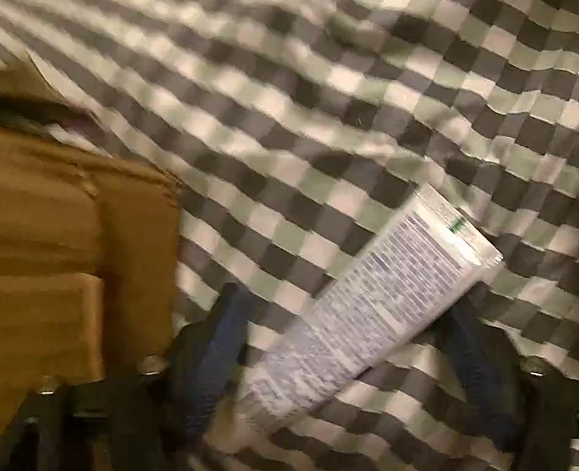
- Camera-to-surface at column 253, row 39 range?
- roughly 122 millimeters
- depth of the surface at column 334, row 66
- roughly 113 millimeters
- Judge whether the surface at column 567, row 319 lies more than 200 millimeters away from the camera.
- no
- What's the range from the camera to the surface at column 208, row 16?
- roughly 129 millimeters
